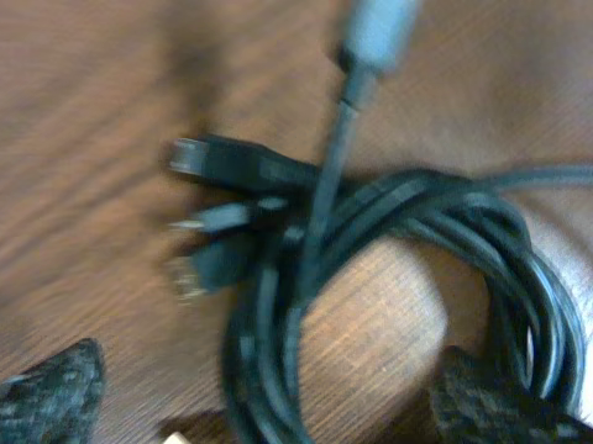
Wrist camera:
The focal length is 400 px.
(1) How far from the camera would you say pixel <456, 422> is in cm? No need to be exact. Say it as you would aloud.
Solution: nine centimetres
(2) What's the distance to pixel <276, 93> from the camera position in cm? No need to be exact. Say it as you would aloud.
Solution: fourteen centimetres
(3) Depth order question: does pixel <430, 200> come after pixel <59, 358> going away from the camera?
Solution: yes
